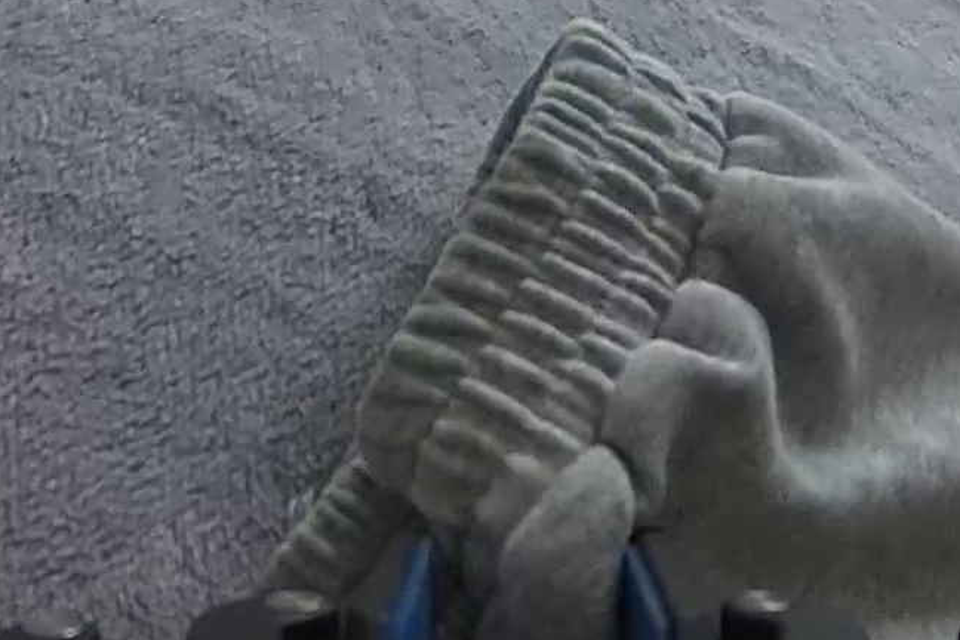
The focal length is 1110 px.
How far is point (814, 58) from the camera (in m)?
0.329
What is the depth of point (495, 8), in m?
0.276
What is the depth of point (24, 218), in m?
0.189
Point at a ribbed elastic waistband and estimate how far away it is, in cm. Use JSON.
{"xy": [577, 270], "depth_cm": 17.5}
